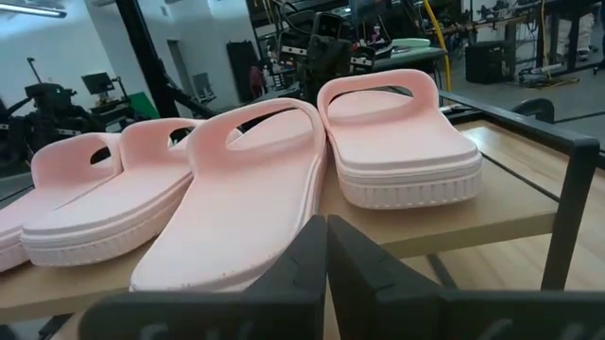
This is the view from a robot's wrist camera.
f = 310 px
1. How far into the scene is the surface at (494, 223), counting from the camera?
Approx. 15.3 cm.
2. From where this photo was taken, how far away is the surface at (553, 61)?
Approx. 415.4 cm.
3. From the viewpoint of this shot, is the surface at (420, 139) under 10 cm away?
No.
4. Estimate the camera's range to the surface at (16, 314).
Approx. 18.2 cm.
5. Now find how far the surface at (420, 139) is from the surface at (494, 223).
Approx. 6.0 cm.
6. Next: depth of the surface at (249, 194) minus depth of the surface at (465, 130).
Approx. -47.4 cm.
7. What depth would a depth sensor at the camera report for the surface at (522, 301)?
Approx. 3.7 cm.
